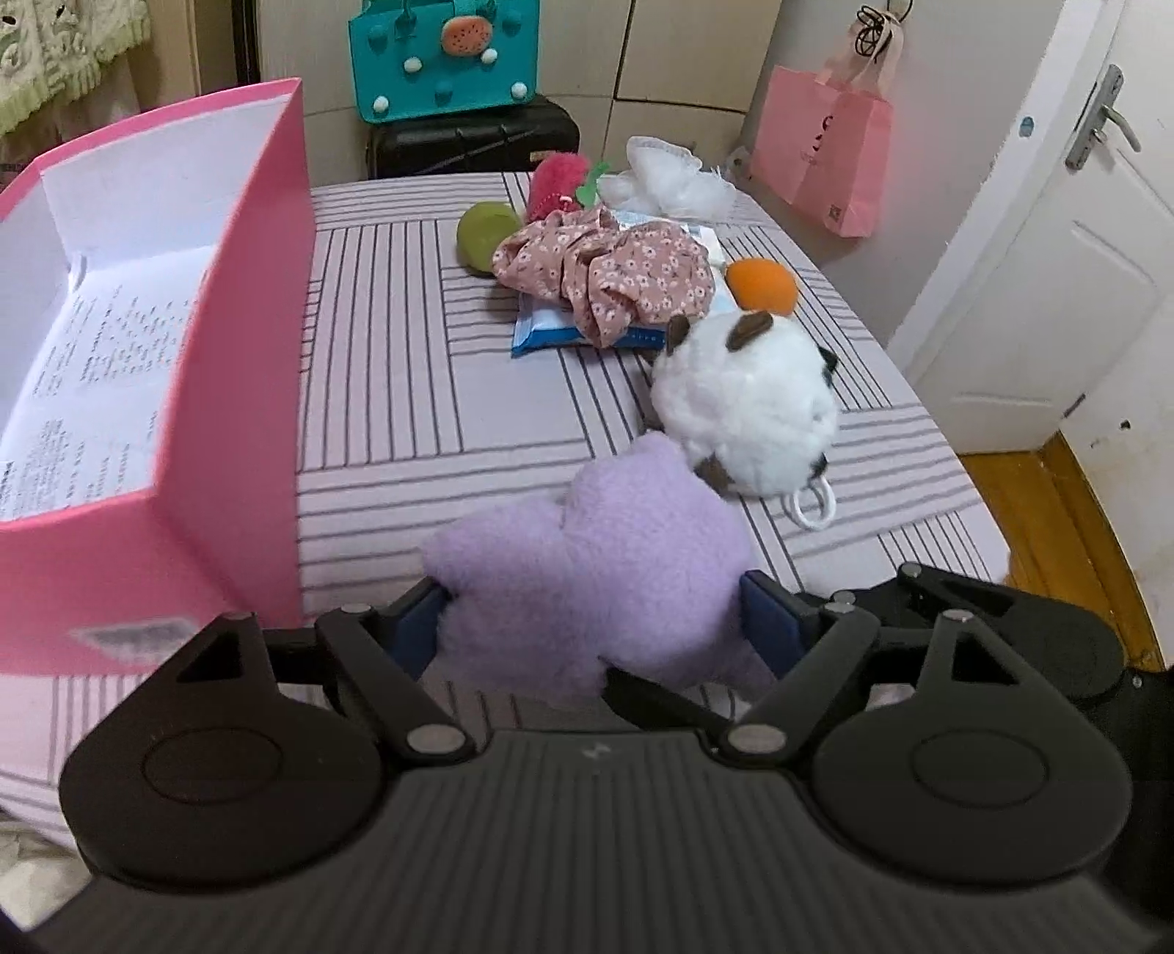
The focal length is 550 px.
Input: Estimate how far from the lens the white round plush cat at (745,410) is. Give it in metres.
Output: 0.196 m
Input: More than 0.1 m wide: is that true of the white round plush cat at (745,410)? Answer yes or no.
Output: No
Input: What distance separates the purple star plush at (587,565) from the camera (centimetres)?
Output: 13.1 cm
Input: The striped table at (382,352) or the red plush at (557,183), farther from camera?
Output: The red plush
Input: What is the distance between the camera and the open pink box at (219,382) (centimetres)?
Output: 12.1 cm
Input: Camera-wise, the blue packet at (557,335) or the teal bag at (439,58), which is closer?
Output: The blue packet
